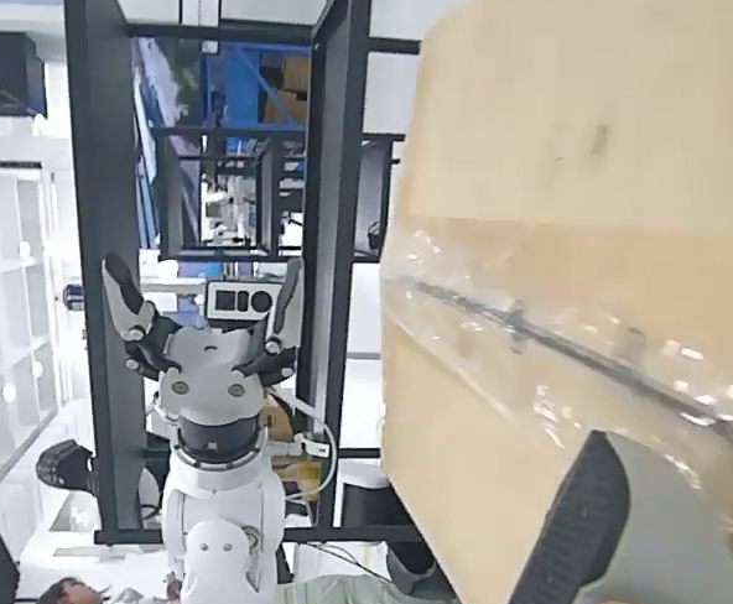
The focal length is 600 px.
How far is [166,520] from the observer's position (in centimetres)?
45.1

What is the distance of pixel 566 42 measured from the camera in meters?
0.190

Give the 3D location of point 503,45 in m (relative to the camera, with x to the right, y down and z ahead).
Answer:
(0.048, -0.088, 0.232)

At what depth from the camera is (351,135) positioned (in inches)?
32.24

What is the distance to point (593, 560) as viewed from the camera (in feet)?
0.254

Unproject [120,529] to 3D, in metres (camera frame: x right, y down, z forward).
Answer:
(-0.351, 0.330, 0.791)

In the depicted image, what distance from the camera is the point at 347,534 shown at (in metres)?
0.850

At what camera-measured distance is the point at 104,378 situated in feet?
2.496

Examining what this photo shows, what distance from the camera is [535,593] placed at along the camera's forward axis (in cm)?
8.9

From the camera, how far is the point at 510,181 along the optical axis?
8.57 inches

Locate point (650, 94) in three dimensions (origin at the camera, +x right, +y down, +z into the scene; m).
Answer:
(0.065, -0.046, 0.149)

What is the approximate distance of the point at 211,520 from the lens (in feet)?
1.430
